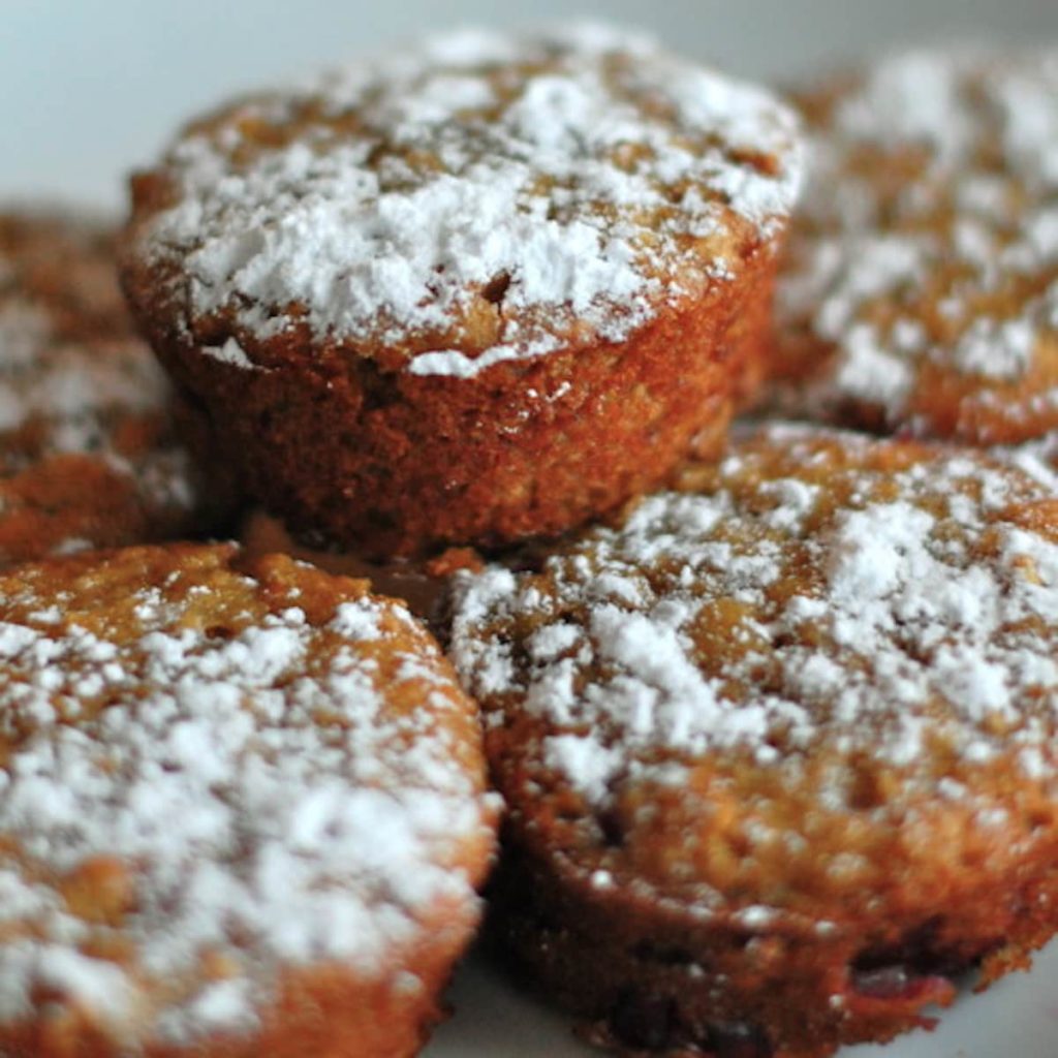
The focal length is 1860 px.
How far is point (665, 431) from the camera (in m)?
0.197
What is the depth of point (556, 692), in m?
0.178
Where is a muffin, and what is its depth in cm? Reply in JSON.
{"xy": [466, 280], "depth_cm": 18.3}
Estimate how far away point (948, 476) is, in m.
0.197
